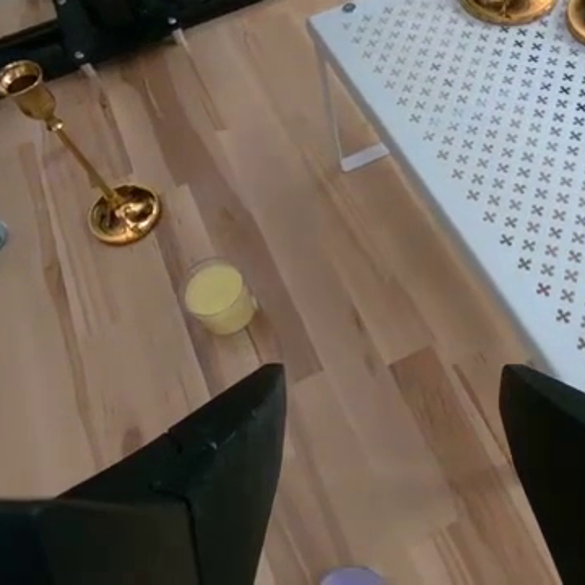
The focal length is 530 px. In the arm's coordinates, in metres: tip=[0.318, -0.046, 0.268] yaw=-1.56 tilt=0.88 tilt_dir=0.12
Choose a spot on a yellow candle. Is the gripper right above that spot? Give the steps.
Yellow candle: at (218, 298)
Going straight down, the gripper lands at: (420, 525)
Offset right in the image ≈ -0.141 m
Offset up in the image ≈ 0.156 m
Image right, in the arm's axes = (cos(yaw), sin(yaw)) = (cos(-1.56), sin(-1.56)) = (0.011, -1.000)
Image up, in the arm's axes = (-sin(yaw), cos(yaw)) = (1.000, 0.011)
Move = offset right · image right + offset up · image up = -0.141 · (0.011, -1.000) + 0.156 · (1.000, 0.011) = (0.154, 0.143) m
Goal = tip + move = (0.318, -0.046) + (0.154, 0.143) = (0.472, 0.097) m
Distance to move = √(0.154² + 0.143²) = 0.210 m
Lined up (within 0.02 m)? 0.210 ≥ 0.02, so no
